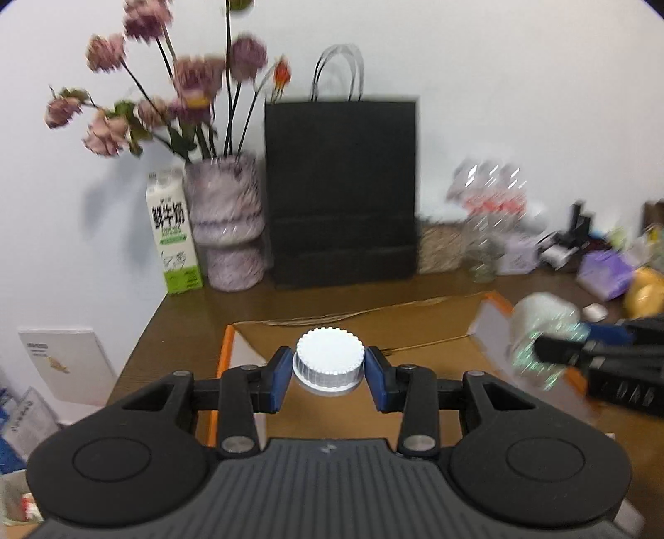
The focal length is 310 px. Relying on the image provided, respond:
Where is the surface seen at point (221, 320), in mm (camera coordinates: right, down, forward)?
(-172, 69, 472)

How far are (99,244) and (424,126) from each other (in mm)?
778

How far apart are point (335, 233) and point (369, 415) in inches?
12.40

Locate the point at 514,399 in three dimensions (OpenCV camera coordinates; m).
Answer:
(0.056, 0.037, 0.077)

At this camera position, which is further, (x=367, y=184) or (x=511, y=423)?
(x=367, y=184)

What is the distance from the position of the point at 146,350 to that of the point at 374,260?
16.17 inches

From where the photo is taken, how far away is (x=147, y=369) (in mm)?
362

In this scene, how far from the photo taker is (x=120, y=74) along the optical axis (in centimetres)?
42.9

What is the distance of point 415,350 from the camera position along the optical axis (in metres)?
0.39

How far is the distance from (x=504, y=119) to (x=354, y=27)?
0.38 meters

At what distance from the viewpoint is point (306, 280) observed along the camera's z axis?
0.55 m

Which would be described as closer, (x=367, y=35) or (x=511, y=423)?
(x=511, y=423)

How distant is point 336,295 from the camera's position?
0.53 metres

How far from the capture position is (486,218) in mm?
578

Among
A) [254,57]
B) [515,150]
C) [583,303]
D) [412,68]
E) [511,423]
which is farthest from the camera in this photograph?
[515,150]

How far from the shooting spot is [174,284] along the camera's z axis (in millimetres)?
544

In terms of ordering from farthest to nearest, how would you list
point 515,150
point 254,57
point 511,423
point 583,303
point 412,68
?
point 515,150, point 412,68, point 583,303, point 254,57, point 511,423

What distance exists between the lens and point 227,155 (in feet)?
1.47

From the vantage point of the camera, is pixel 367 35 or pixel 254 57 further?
pixel 367 35

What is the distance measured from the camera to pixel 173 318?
0.48m

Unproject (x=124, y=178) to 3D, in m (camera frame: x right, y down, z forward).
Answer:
(-0.439, -0.213, 0.534)

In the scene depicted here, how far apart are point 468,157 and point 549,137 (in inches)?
11.16

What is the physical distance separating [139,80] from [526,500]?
2.409ft
